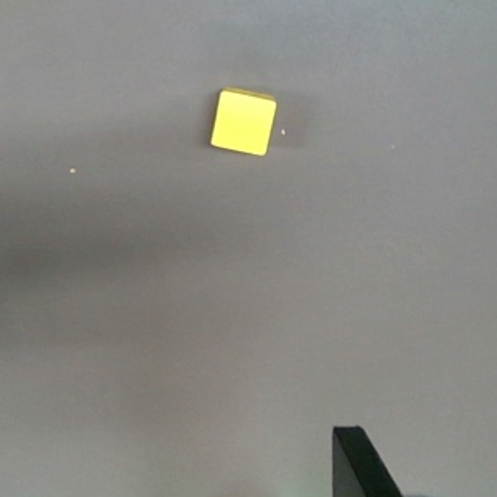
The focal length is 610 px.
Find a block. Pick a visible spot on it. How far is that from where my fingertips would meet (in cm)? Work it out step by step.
Where the fingertips would meet: at (155, 440), depth ≈ 16.4 cm
Block: at (243, 122), depth ≈ 53.3 cm
Ahead = object depth - fingertip depth = 53.3 - 16.4 = 36.9 cm
Right of the fingertips ≈ 5.3 cm
Down from the fingertips ≈ -14.6 cm
Straight-line distance = √(ahead² + right² + down²) = √(36.9² + 5.3² + (-14.6)²) = 40.0 cm
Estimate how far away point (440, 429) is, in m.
0.654
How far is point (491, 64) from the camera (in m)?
0.538
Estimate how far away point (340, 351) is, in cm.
63.8
